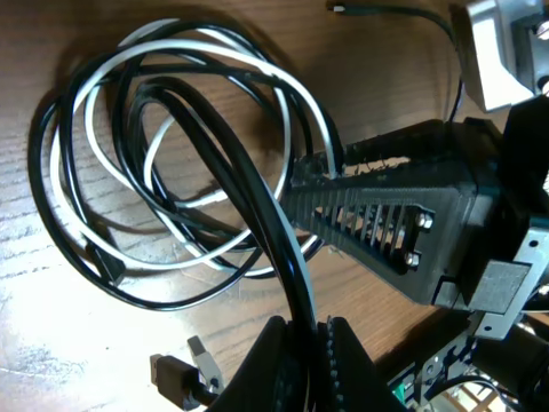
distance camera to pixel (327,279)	275 mm
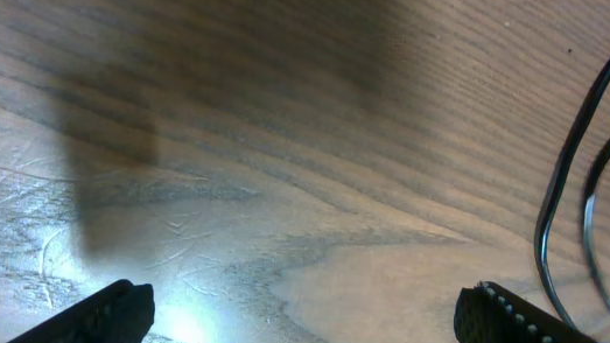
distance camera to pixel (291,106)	141 mm
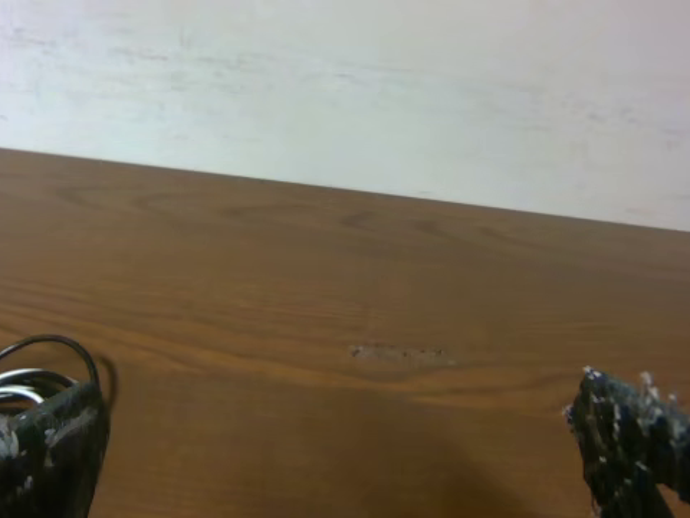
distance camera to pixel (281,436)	281 mm
